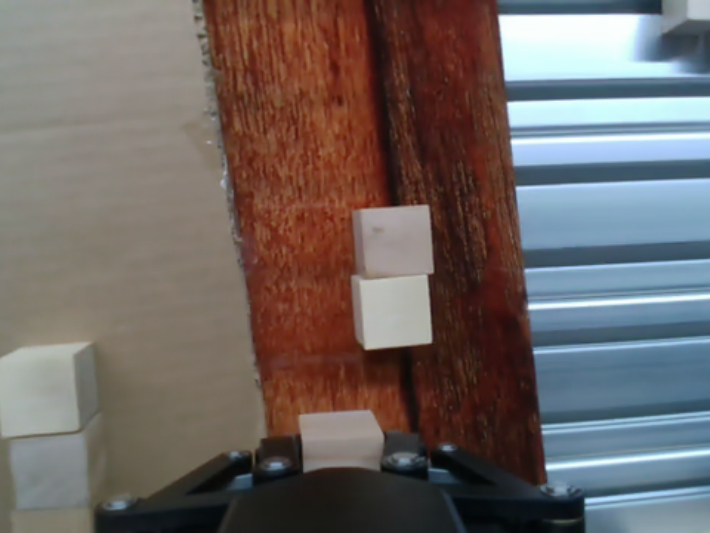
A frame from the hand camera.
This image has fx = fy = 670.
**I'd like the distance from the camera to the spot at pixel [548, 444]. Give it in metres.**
Approx. 0.331 m

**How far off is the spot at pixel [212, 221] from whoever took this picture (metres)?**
Approx. 0.295 m

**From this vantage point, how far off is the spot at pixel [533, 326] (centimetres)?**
Approx. 32.6 cm

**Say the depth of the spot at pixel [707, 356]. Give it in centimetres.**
Approx. 33.9 cm

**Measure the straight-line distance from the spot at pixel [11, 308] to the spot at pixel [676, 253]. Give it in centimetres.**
Approx. 31.0 cm

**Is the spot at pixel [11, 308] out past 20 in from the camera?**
No

